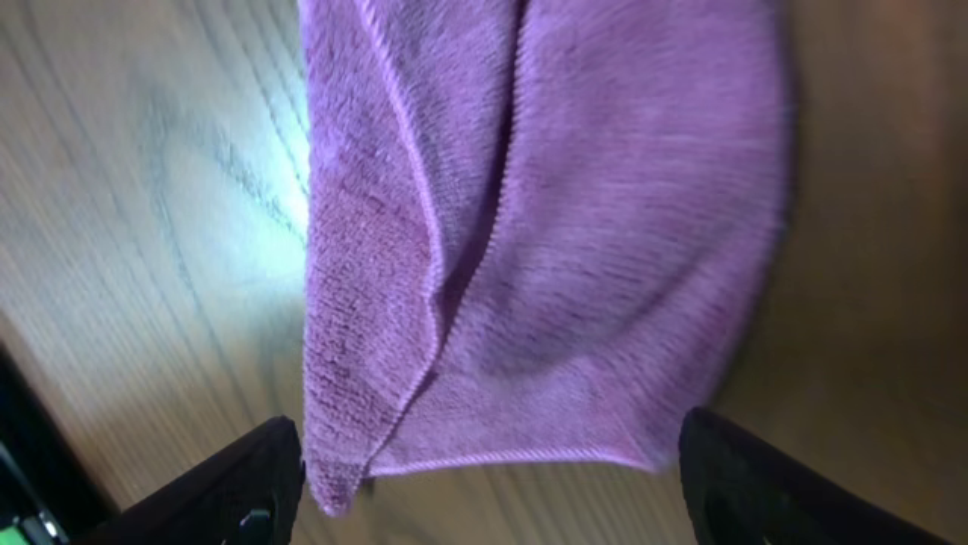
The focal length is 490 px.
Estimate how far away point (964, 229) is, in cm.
13.8
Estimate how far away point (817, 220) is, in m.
0.146
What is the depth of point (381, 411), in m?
0.196
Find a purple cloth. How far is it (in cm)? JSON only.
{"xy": [525, 315], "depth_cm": 16.6}
